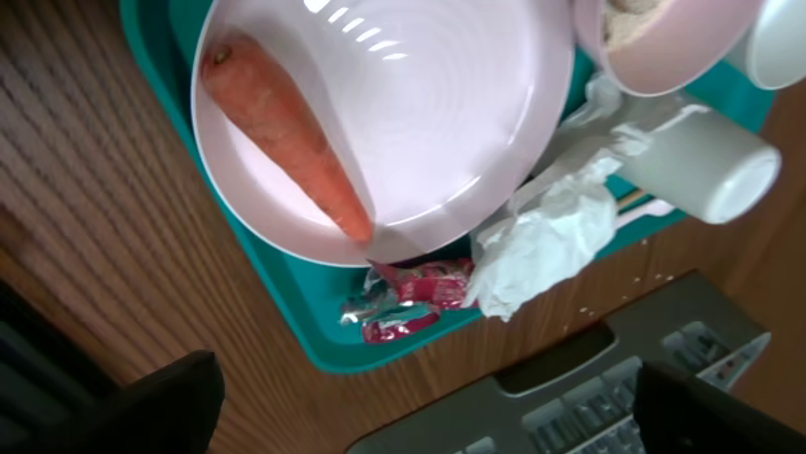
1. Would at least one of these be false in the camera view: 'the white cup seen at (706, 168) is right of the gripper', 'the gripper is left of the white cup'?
no
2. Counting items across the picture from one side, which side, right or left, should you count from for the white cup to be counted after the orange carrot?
left
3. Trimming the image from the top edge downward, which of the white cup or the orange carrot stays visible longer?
the white cup
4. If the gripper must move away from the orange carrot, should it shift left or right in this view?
right
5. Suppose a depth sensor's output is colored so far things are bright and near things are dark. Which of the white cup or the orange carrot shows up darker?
the orange carrot
